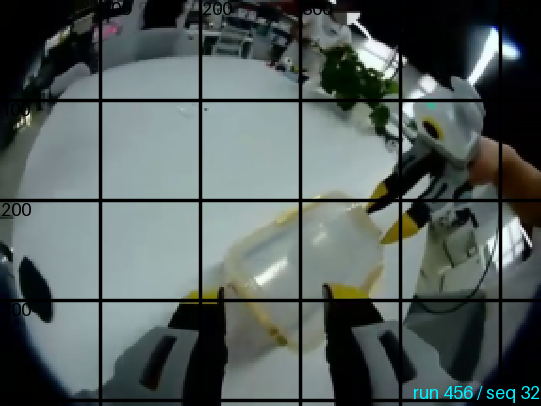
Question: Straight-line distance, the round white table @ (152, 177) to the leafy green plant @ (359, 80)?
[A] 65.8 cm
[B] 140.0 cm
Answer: A

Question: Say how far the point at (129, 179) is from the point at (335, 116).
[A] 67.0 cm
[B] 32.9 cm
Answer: A

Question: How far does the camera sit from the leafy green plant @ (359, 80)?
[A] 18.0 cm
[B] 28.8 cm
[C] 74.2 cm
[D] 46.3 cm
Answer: D

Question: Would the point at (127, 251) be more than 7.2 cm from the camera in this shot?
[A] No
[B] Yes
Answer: B

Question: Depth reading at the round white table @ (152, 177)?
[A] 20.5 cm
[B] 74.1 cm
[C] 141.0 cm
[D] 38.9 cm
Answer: A

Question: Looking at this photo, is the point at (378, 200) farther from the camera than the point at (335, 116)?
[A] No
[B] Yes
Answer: A

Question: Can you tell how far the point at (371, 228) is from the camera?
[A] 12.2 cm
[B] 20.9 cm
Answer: B

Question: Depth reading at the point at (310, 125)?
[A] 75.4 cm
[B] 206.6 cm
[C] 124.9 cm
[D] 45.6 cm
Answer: D

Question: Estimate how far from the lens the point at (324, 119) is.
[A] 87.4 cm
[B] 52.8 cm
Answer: B

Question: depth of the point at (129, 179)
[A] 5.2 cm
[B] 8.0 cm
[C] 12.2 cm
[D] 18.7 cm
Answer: D

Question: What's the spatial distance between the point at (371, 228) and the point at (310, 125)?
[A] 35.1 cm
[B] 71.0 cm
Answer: A

